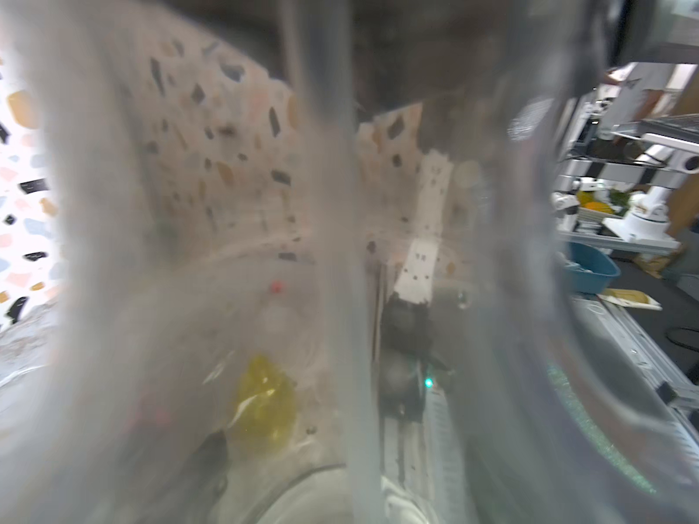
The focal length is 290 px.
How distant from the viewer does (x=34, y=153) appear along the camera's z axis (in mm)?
531

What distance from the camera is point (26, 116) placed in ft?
1.68

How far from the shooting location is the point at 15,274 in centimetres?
54.7

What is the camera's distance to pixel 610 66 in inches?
4.26

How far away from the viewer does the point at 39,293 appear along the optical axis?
579 millimetres

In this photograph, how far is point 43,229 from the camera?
1.849ft

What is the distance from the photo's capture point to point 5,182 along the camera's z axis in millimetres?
516

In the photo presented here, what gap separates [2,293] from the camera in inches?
21.08
